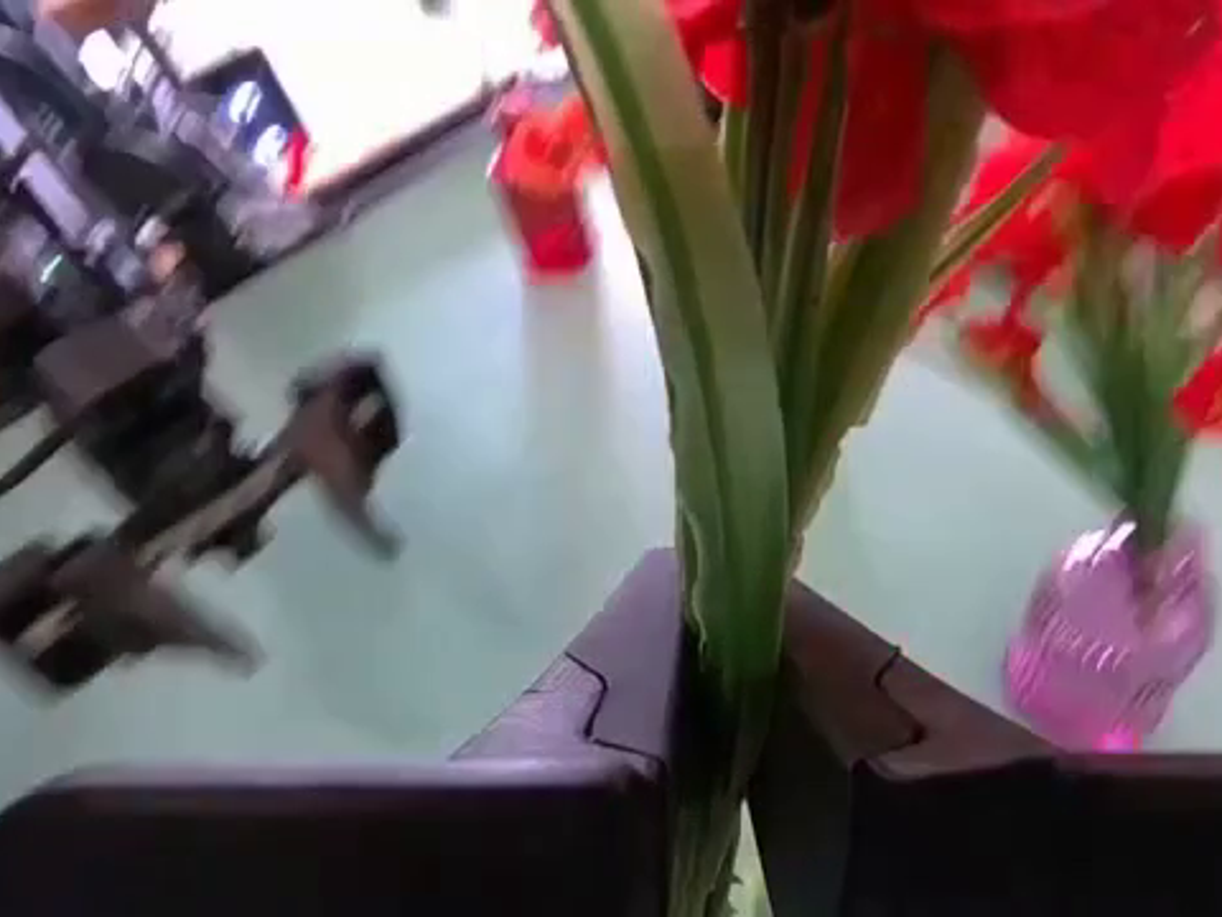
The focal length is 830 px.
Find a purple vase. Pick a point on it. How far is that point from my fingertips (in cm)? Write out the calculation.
Where the fingertips would meet: pixel (719, 591), depth: about 10.9 cm
Purple vase: pixel (1103, 635), depth: about 29.8 cm
Ahead = object depth - fingertip depth = 29.8 - 10.9 = 18.9 cm
Right of the fingertips: about 15.8 cm
Down from the fingertips: about 4.9 cm
Total distance = sqrt(ahead^2 + right^2 + down^2) = sqrt(18.9^2 + 15.8^2 + 4.9^2) = 25.1 cm
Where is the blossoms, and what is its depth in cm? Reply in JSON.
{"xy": [1027, 75], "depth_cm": 7.6}
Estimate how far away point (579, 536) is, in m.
0.48
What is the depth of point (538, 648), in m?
0.44
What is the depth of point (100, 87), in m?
0.50
